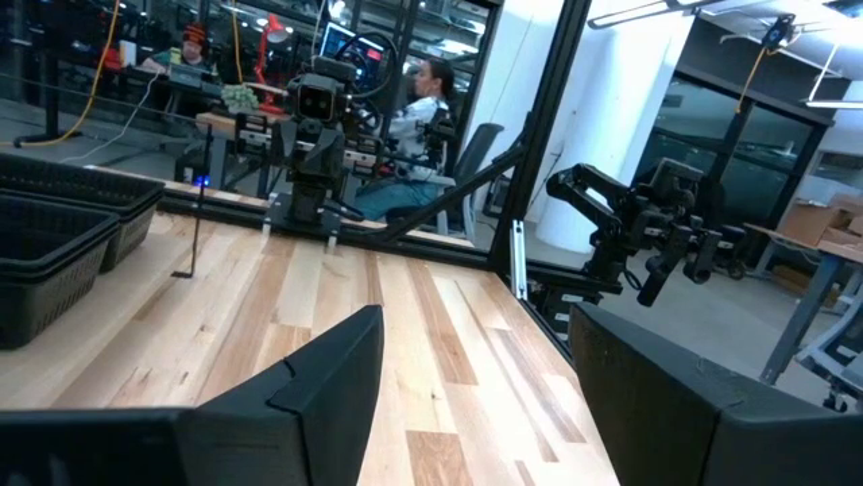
* **the black basket at x=46, y=284 fingertip range:** 29 cm.
